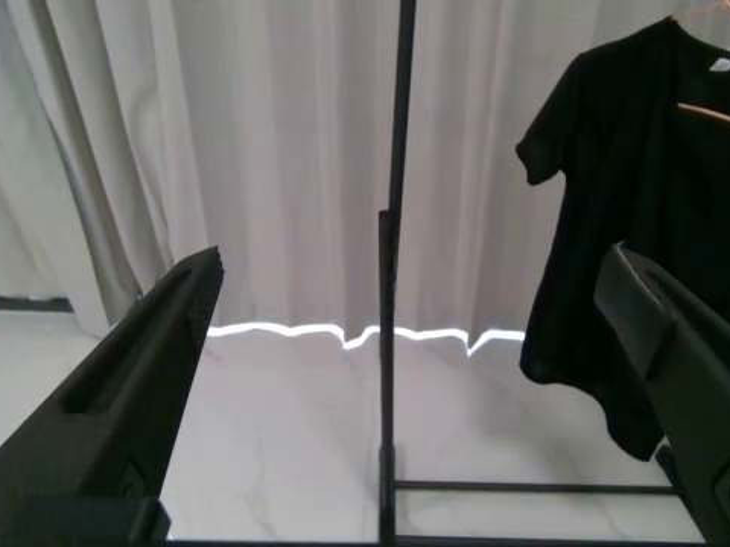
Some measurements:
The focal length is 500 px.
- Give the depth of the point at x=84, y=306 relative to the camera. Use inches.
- It's roughly 64 in from the lens.
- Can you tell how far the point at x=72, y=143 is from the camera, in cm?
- The camera is 141 cm from the point at x=72, y=143.
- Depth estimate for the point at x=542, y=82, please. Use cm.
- It's about 130 cm away.
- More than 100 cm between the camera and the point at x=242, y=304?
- yes
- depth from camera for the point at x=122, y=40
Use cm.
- It's roughly 130 cm from the lens.
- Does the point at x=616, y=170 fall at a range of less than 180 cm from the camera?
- yes
